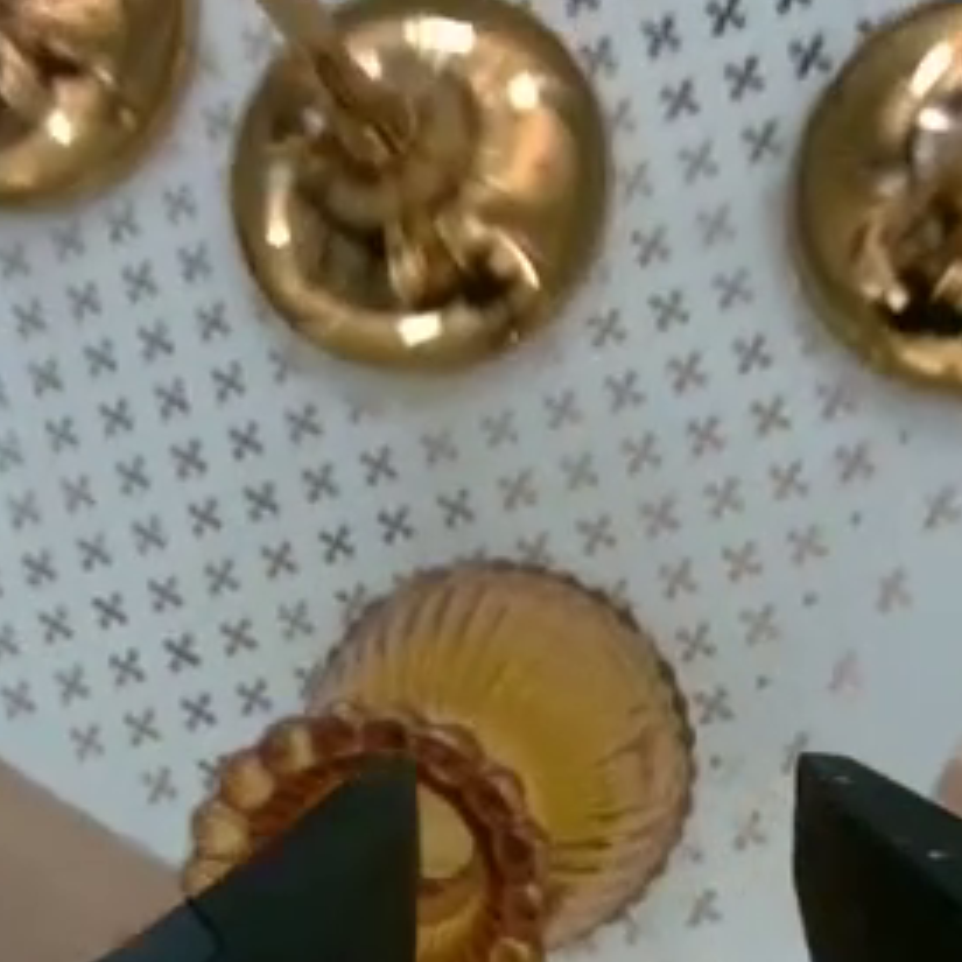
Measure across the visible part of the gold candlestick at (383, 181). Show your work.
Real span ≈ 6.5 cm
Edge pixels: (232, 181), (606, 181)
Span in the image = 606 - 232 = 374 px
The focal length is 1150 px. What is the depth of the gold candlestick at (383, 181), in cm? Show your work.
Depth = focal length × real span / span in the image = 1150 × 6.5 / 374 = 20.0 cm
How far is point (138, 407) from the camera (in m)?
0.211
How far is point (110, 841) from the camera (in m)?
0.365
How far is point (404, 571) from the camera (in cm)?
20.6
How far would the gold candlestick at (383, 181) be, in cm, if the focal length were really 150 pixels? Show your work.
Depth = focal length × real span / span in the image = 150 × 6.5 / 374 = 2.6 cm
